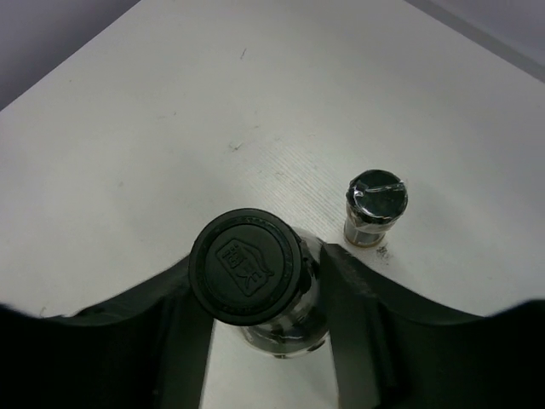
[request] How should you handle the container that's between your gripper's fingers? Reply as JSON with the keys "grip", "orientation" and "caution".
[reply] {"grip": "close the fingers evenly around its sides, below the lid", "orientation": "keep it upright", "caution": "squeeze gently, as the clear body may be glass, and avoid knocking the smaller container nearby"}
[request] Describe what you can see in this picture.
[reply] Looking down at a white surface, you can see a clear container with a round black embossed lid between the dark fingers of your gripper, and a smaller dark-capped clear container standing nearby.
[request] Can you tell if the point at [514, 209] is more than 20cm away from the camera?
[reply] yes
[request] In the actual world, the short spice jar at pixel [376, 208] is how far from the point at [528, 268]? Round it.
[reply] 18cm
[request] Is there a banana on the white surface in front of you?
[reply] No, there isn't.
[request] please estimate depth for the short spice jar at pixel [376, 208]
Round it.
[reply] 23cm
